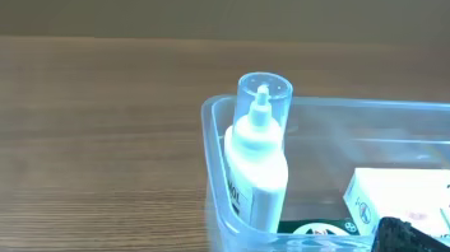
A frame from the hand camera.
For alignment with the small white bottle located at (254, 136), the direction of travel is right.
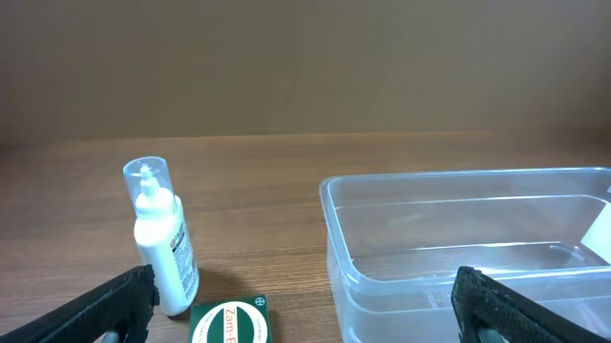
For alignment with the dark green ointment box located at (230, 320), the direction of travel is left.
